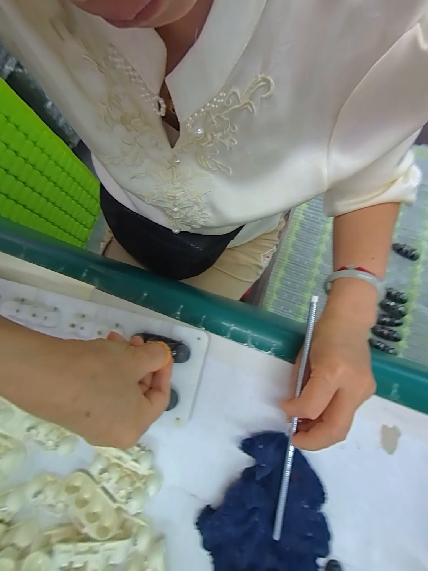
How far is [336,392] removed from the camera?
0.572ft

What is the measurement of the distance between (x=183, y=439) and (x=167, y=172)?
0.282 meters

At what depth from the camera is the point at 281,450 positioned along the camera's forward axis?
0.693 feet

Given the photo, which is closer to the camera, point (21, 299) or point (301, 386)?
point (301, 386)

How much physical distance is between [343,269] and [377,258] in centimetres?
3.9

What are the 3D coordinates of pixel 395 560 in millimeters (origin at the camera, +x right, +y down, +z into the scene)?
(176, 267, 210)

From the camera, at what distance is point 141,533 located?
20.8 cm

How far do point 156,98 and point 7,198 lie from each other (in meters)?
0.936

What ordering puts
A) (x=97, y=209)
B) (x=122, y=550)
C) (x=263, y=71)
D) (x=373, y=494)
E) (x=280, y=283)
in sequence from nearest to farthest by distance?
(x=263, y=71), (x=122, y=550), (x=373, y=494), (x=280, y=283), (x=97, y=209)

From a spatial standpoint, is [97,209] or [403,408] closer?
[403,408]

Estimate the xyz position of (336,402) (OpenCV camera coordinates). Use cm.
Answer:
(9.9, 9.4, 17.4)

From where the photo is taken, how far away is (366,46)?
151mm

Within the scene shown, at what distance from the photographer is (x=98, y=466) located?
205 mm

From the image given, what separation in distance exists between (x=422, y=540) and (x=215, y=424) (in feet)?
0.744

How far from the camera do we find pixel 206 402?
0.761ft

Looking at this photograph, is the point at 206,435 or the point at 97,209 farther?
the point at 97,209

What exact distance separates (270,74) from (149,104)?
9.5cm

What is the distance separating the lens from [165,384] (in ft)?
0.619

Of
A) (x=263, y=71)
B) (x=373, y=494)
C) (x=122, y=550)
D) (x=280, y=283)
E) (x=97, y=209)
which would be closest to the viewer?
(x=263, y=71)

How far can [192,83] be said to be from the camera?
0.486 ft

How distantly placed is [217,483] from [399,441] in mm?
195

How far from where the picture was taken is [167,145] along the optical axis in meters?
0.220

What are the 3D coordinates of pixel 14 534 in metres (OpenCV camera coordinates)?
(-0.194, 0.242, 0.210)
